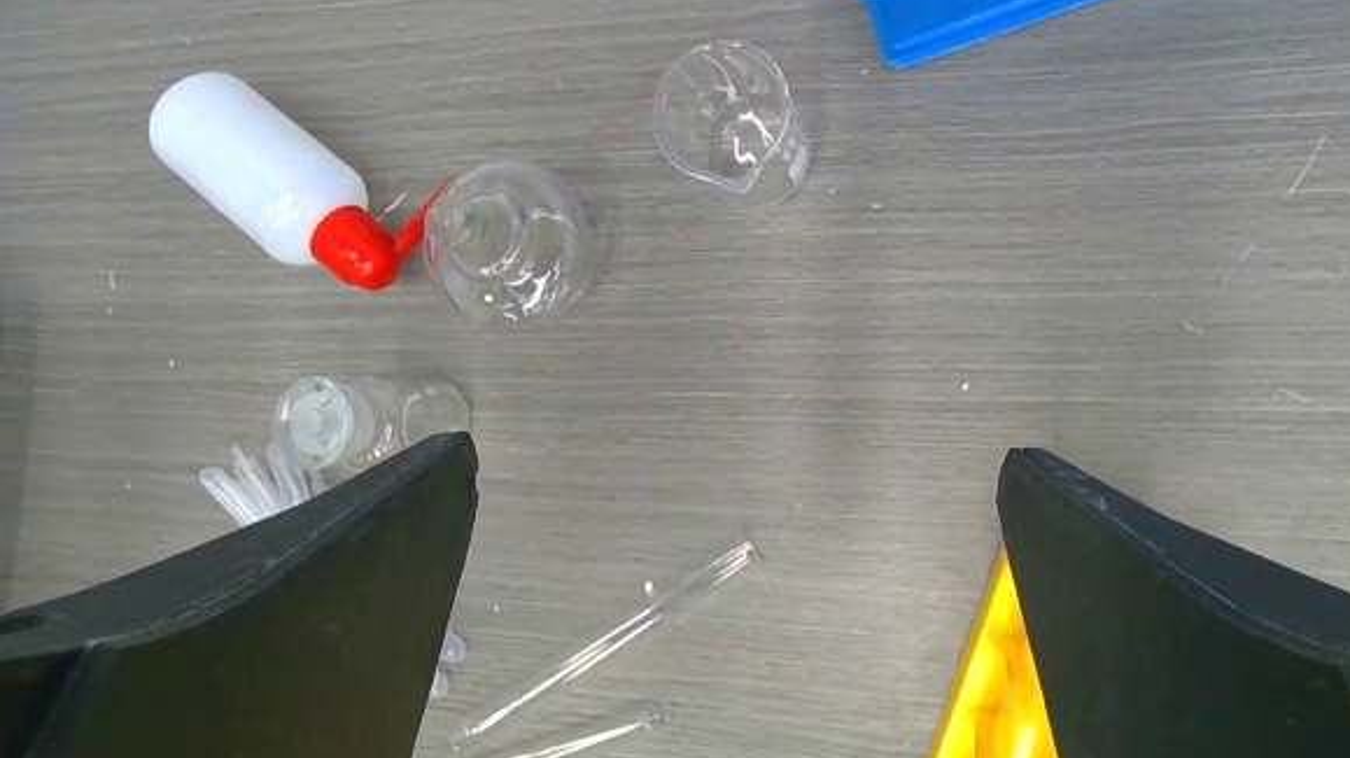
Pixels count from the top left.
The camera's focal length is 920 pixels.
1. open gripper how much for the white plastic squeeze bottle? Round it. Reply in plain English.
Around 2 inches, I'd say.
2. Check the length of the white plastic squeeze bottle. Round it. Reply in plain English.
Around 6 inches long.
